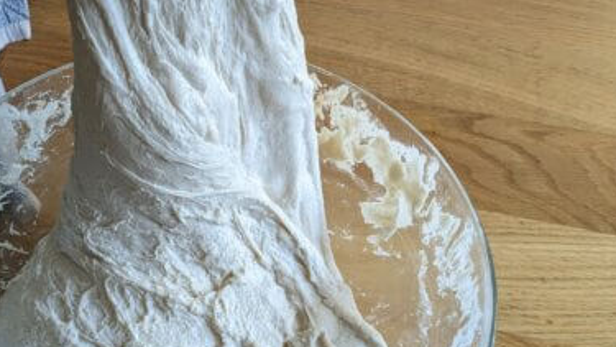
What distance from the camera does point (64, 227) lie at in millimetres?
423

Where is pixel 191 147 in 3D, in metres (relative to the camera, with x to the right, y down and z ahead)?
(-0.05, -0.01, 0.39)

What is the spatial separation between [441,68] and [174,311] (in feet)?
1.08

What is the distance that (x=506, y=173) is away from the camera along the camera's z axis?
0.61m

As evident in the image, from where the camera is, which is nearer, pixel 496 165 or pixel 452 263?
pixel 452 263

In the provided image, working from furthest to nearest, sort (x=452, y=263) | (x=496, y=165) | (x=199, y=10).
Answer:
(x=496, y=165) > (x=452, y=263) > (x=199, y=10)

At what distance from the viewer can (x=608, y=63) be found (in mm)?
687

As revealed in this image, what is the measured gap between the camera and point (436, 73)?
0.66 meters

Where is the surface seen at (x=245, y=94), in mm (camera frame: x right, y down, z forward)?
(-29, -36, 421)

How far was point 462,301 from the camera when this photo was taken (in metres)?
0.48

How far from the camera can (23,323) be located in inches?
16.3

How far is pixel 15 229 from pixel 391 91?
0.28 meters

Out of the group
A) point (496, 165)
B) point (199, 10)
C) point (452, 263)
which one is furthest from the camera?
point (496, 165)

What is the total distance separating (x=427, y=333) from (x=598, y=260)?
0.15 meters

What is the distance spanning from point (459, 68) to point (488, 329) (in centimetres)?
28

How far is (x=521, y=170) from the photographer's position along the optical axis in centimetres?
62

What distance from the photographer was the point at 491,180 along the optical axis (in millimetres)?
609

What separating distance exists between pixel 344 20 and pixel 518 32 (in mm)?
127

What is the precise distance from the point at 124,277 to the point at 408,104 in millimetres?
294

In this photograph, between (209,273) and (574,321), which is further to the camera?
(574,321)

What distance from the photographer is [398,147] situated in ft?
1.79

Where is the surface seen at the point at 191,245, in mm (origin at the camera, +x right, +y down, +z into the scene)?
(-52, 32, 412)

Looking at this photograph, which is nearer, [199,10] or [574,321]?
[199,10]
